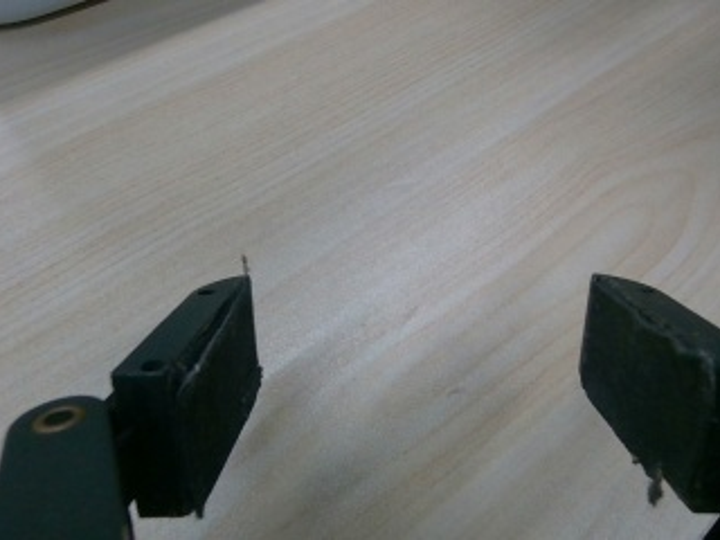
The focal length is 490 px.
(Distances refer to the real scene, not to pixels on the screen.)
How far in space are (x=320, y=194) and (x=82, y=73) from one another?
0.314 feet

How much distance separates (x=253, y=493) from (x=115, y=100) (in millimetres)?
131

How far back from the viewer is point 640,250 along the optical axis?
14.1cm

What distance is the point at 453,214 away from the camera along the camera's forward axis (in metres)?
0.14

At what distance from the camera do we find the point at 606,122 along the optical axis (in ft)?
0.55

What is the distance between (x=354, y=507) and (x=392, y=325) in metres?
0.04

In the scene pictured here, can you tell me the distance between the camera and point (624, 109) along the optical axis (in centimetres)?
17.0

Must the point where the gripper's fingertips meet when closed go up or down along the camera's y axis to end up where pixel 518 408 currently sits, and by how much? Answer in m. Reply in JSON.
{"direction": "down", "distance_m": 0.026}

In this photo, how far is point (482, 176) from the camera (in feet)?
0.50

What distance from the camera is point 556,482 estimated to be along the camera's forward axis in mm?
110

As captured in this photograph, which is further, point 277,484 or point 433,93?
point 433,93

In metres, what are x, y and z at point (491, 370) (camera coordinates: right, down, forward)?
(0.034, 0.025, 0.122)

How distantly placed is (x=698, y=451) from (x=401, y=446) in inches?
2.51

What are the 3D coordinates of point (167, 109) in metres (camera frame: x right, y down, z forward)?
(-0.062, -0.052, 0.162)

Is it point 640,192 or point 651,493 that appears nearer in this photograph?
point 651,493

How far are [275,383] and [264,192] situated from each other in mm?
58

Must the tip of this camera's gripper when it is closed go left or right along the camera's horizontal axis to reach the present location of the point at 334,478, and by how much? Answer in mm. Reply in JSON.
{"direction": "left", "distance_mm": 21}

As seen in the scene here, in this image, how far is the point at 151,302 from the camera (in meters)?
0.13

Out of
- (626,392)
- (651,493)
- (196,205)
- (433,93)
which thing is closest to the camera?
(626,392)

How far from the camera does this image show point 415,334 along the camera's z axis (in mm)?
127

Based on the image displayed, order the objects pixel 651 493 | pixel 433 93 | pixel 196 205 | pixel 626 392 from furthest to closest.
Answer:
1. pixel 433 93
2. pixel 196 205
3. pixel 651 493
4. pixel 626 392

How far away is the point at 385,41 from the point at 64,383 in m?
0.15

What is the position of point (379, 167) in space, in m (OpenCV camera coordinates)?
(0.006, -0.032, 0.153)

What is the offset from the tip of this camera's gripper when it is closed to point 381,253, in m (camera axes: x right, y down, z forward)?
(-0.009, -0.012, 0.025)

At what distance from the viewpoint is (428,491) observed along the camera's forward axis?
0.356 ft

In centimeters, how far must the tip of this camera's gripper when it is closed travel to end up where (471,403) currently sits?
2.9
